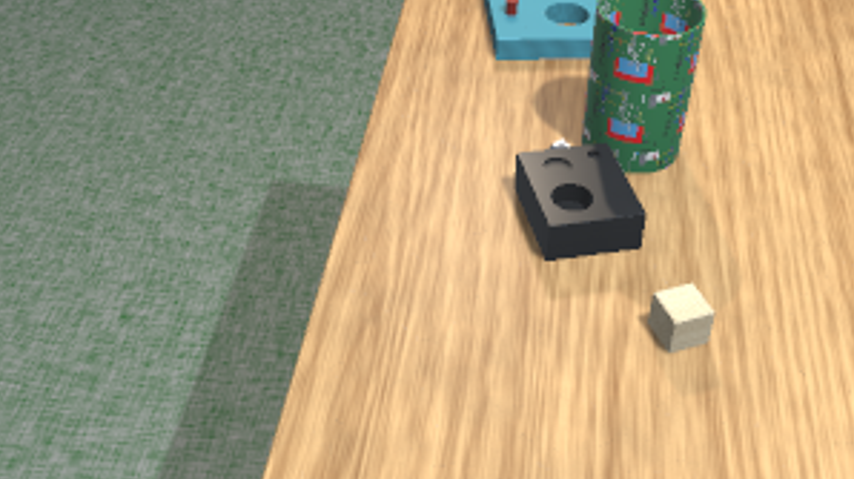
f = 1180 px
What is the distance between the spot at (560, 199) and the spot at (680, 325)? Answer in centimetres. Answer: 17.6
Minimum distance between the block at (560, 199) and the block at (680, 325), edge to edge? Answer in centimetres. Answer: 8.1
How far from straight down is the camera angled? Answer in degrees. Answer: 48
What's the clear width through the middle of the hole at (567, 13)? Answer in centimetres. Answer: 4.9
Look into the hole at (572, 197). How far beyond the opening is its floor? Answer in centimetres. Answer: 2.0
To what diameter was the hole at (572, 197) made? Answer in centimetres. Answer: 3.7
